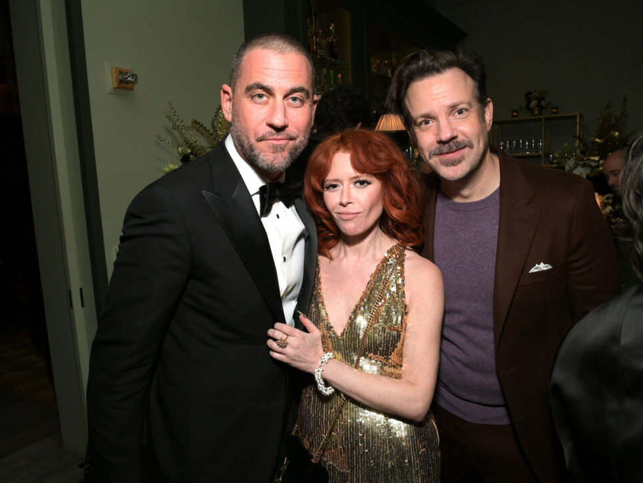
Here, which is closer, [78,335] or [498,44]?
[78,335]

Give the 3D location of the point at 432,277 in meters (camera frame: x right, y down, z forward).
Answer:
(0.33, 0.11, 1.37)

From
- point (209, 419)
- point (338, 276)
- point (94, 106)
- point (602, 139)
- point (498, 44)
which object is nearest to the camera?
point (209, 419)

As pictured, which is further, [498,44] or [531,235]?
[498,44]

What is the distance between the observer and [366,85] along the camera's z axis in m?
4.03

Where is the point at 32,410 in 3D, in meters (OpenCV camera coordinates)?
(-2.20, 1.28, 3.47)

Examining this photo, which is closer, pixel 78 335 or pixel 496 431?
pixel 496 431

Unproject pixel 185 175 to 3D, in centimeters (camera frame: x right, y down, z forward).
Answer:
(-36, -18, 121)

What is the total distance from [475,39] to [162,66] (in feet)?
17.8

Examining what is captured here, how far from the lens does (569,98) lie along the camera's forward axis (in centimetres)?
620

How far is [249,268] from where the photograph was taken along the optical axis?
3.94ft

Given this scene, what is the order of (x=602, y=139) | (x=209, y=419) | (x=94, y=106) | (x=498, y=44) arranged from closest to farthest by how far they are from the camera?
1. (x=209, y=419)
2. (x=94, y=106)
3. (x=602, y=139)
4. (x=498, y=44)

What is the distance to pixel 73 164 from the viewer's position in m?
2.41

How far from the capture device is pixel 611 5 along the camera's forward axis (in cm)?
584

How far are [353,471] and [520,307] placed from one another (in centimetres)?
72

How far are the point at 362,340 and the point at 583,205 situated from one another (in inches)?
32.9

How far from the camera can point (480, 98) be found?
1.60m

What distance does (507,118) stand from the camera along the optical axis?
255 inches

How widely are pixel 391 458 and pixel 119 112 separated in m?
2.16

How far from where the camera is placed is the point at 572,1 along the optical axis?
238 inches

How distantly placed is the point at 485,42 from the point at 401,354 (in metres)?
6.51

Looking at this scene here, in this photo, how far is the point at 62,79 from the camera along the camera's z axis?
236cm

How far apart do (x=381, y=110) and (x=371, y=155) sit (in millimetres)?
3301
